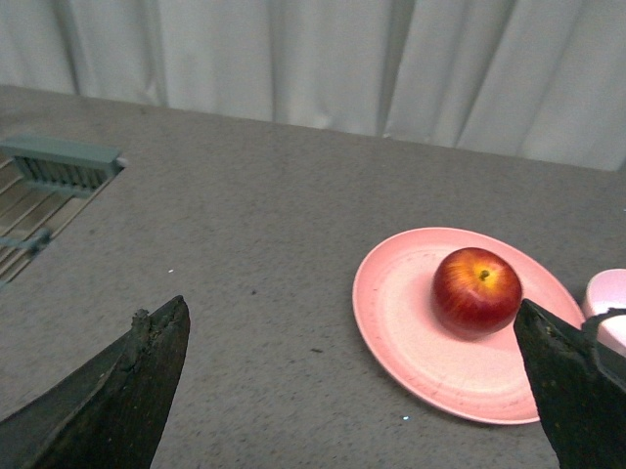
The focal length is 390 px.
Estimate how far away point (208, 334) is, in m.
0.377
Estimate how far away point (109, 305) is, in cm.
39.8
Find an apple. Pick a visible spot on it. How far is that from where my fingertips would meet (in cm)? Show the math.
Where the fingertips would meet: at (351, 311), depth ≈ 10.2 cm
Apple: at (476, 287), depth ≈ 34.2 cm
Forward = object depth - fingertip depth = 34.2 - 10.2 = 24.0 cm
Right of the fingertips ≈ 13.4 cm
Down from the fingertips ≈ 2.3 cm
Distance = √(forward² + right² + down²) = √(24.0² + 13.4² + 2.3²) = 27.6 cm
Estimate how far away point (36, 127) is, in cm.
66.2
